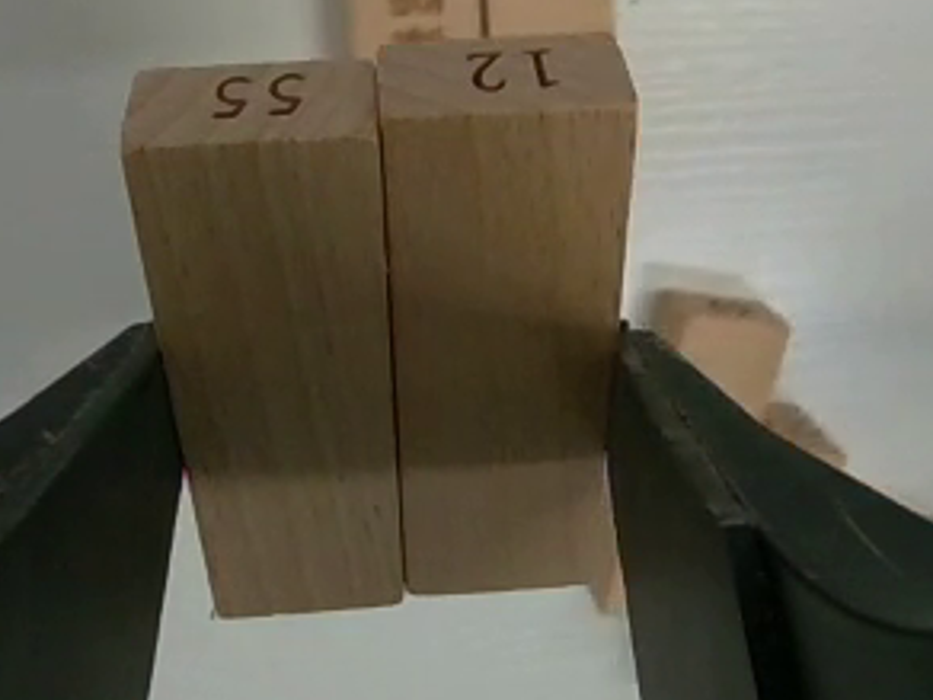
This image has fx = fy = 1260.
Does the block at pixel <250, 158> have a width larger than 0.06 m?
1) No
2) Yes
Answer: 1
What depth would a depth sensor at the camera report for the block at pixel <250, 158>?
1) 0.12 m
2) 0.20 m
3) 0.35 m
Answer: 1
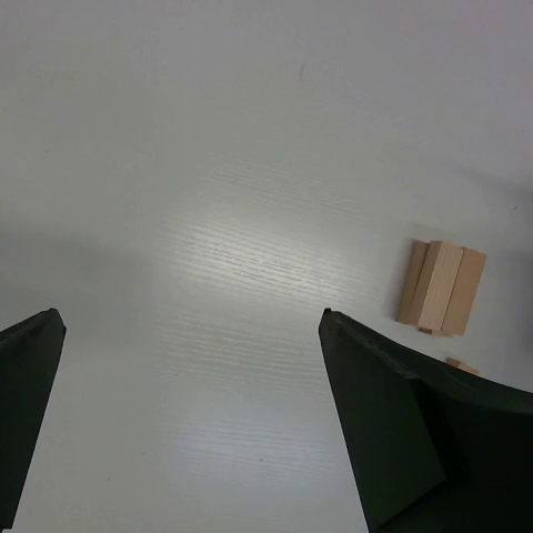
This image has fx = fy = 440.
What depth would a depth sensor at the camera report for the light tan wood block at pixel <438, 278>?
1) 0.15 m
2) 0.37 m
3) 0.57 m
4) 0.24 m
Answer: 2
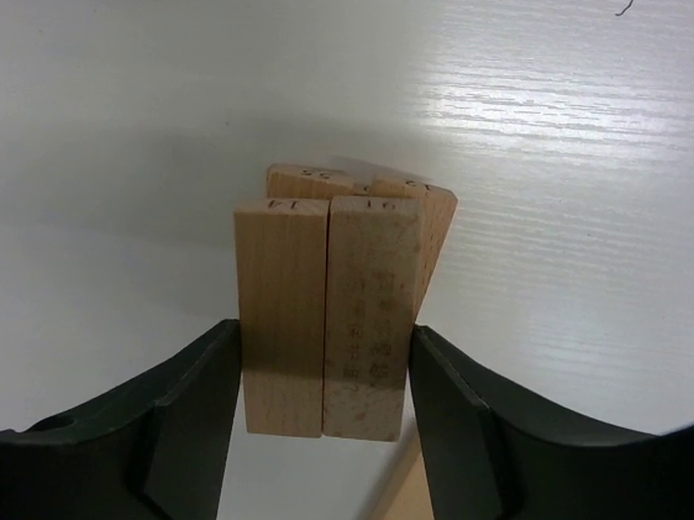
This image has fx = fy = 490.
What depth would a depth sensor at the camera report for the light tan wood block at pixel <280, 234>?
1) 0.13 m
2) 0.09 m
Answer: 1
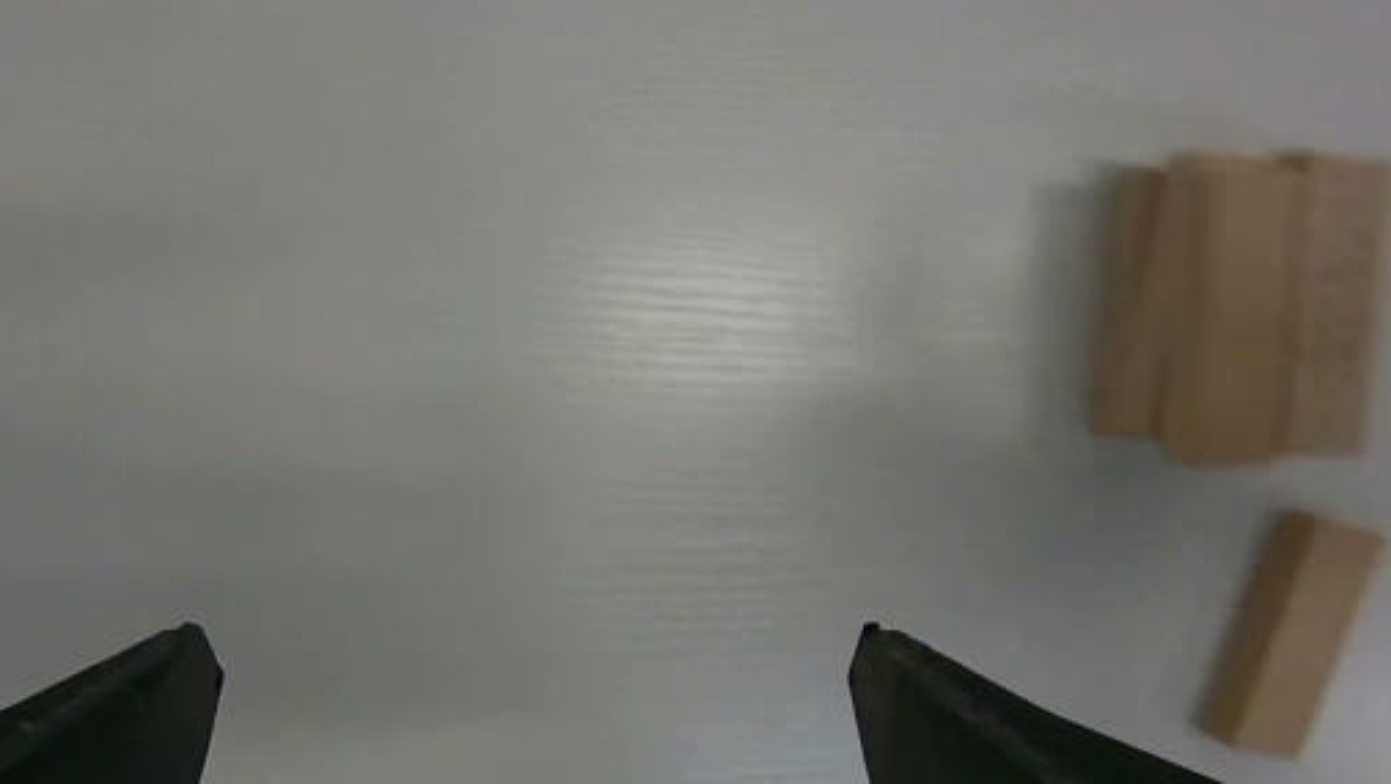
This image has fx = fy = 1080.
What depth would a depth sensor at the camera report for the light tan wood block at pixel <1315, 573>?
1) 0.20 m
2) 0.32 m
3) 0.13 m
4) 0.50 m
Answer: 2
